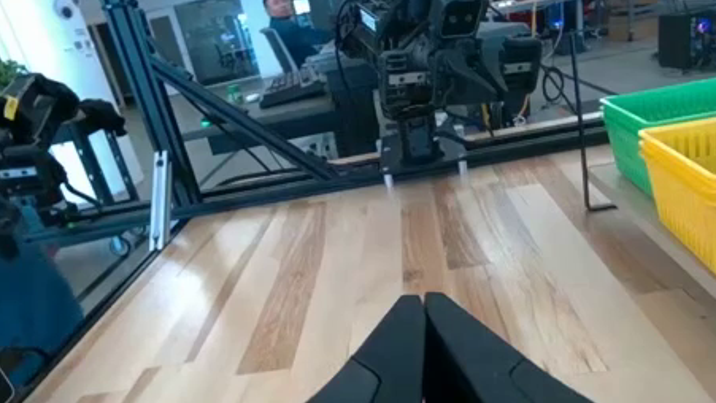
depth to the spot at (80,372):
42.0 centimeters
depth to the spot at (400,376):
6.7 centimeters
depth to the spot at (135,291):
54.0 centimeters
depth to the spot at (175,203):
77.7 centimeters
